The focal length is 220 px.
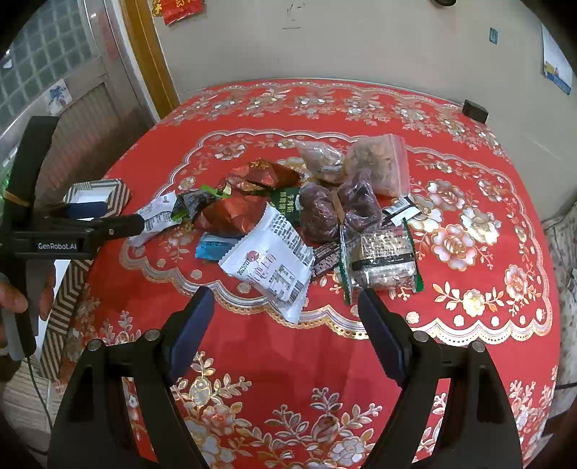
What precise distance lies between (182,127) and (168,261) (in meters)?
0.339

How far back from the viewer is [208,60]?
509 mm

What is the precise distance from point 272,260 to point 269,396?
0.346ft

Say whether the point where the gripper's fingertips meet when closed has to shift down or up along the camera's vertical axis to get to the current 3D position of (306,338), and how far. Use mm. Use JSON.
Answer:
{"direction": "down", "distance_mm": 43}

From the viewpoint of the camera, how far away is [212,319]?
0.578 ft

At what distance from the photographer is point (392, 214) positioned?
204 mm

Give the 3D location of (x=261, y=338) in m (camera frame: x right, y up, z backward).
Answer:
(-0.019, -0.082, -0.163)

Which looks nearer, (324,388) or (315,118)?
(324,388)

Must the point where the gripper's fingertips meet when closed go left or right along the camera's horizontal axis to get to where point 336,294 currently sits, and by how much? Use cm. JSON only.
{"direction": "right", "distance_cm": 4.1}

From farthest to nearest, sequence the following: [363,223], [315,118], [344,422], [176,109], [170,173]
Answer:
1. [176,109]
2. [315,118]
3. [170,173]
4. [363,223]
5. [344,422]

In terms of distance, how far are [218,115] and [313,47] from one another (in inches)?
12.90

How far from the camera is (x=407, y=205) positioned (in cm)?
21.0

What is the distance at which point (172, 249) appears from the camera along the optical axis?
22.2cm

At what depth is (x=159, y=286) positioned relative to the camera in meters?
0.198

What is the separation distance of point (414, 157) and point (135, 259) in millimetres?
391

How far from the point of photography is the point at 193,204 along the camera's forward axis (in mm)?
204

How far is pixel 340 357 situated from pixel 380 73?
2.094ft

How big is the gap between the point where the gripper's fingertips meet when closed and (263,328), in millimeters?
58

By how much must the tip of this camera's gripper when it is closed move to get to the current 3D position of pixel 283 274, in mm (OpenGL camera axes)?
(-3, 10, -25)

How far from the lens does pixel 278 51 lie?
460 millimetres

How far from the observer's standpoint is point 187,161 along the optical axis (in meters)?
0.316

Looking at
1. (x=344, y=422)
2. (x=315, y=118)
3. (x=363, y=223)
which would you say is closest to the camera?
(x=344, y=422)

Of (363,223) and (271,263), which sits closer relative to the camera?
(271,263)

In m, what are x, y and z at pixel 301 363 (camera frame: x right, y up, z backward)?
(0.012, -0.096, -0.149)

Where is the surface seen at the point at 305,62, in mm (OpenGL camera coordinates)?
(56, 478, -474)

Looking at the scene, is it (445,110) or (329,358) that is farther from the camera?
(445,110)

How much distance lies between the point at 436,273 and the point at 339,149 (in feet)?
0.669
